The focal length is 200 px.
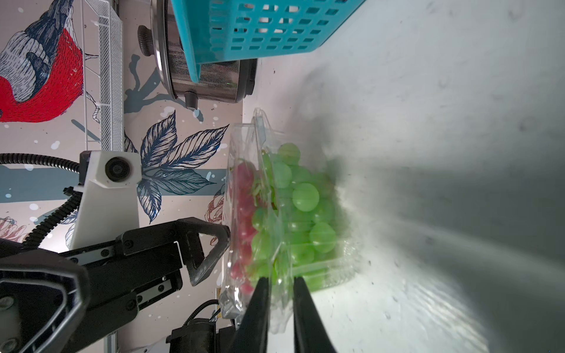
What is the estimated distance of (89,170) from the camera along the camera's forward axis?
17.2 centimetres

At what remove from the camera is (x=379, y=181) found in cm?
11.0

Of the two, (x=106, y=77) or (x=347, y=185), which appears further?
(x=106, y=77)

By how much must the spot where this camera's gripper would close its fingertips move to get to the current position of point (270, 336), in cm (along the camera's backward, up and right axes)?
(-21.1, -18.4, -1.6)

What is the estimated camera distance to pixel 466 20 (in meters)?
0.072

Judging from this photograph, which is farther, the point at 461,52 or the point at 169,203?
the point at 169,203

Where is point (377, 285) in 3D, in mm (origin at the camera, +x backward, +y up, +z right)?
(-112, -58, 55)

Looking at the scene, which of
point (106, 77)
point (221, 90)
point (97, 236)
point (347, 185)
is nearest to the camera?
point (347, 185)

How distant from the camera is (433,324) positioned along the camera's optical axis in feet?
0.275

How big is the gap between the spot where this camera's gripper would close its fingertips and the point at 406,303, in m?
0.061

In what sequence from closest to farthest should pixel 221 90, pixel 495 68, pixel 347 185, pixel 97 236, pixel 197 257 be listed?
pixel 495 68
pixel 347 185
pixel 97 236
pixel 197 257
pixel 221 90

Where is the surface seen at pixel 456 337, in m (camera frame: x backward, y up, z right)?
(-0.076, -0.059, 0.068)

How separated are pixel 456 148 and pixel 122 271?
242 mm

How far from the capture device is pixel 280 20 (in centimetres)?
12.4

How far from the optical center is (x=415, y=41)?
0.090 metres

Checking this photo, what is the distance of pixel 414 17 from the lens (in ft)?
0.296

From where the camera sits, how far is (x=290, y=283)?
0.112 m

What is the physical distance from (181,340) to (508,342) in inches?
18.42

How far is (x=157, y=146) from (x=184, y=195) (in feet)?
0.533

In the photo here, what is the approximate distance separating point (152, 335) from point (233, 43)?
0.898 m

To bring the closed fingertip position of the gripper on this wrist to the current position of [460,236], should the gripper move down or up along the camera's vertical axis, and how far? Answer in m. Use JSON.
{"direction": "up", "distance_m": 0.029}

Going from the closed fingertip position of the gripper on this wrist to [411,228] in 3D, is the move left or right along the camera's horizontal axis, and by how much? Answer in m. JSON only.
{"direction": "right", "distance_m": 0.061}

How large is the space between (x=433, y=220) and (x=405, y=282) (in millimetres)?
33

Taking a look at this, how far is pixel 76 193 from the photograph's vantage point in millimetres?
181

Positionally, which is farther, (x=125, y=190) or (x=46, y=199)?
(x=46, y=199)

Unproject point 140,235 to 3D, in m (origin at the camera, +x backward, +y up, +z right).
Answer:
(-0.187, -0.053, -0.133)

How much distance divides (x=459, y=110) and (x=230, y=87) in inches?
16.60
